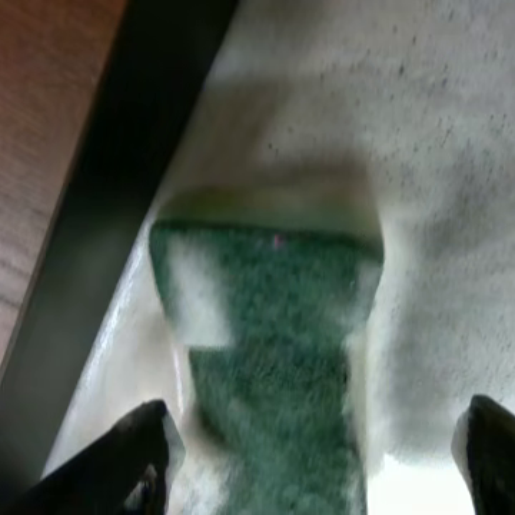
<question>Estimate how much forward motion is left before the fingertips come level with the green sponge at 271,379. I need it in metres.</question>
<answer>The green sponge at 271,379: 0.016 m.</answer>
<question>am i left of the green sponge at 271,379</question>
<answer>nope</answer>
